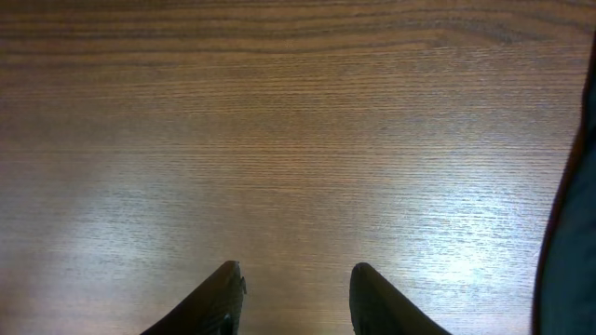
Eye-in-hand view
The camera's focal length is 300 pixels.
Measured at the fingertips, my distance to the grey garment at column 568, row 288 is ten inches.
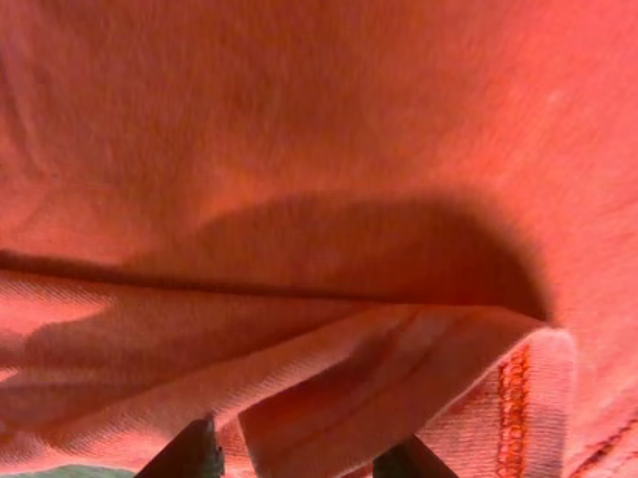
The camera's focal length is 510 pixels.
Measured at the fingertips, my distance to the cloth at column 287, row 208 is two inches.
